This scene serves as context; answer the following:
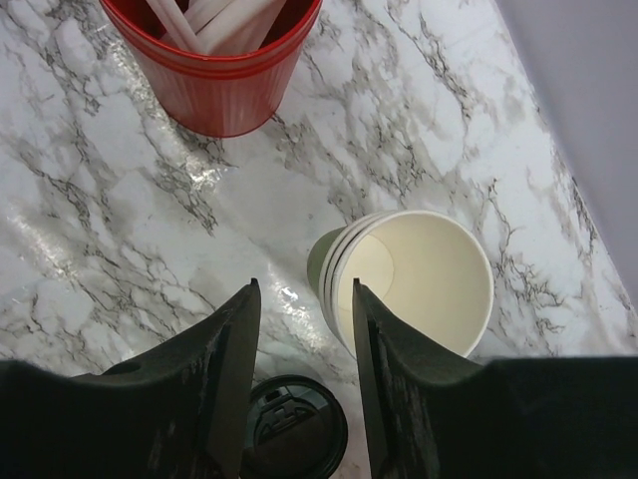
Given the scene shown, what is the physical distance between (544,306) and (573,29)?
9.94 inches

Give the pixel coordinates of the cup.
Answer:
(419,280)

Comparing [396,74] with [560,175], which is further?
[560,175]

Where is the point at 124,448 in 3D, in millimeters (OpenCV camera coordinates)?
(-27, 29, 54)

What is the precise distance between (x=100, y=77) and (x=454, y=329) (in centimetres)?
30.2

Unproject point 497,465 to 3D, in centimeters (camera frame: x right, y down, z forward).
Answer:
(1.6, 2.0, 3.5)

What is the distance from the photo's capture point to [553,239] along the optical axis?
0.391 metres

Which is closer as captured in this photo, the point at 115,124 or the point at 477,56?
the point at 115,124

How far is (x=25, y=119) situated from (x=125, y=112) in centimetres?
6.7

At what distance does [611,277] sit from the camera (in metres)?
0.411

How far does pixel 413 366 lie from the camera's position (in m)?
0.073

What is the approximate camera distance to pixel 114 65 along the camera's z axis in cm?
29.0

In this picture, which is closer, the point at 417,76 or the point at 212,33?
the point at 212,33

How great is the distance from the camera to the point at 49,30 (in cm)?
27.9

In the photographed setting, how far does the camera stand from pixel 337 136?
0.333m

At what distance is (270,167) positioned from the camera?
32.1cm

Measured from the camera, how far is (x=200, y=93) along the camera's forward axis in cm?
20.4

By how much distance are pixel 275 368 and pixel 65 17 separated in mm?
312
